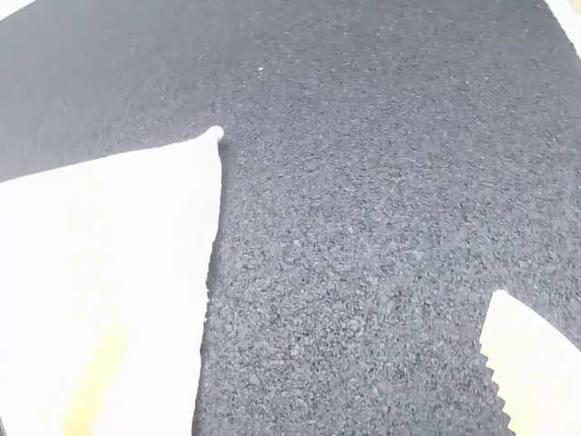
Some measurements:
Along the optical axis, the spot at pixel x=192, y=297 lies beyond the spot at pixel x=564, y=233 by 39 mm.
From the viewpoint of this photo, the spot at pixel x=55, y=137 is 402 mm away.
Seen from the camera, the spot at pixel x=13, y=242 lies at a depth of 348 mm.
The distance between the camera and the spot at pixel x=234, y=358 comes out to 254 mm.
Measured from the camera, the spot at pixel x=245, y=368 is 250 mm away.
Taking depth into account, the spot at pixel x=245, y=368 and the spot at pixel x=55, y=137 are 291 mm apart.
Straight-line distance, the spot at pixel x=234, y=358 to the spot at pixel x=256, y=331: 18 mm.
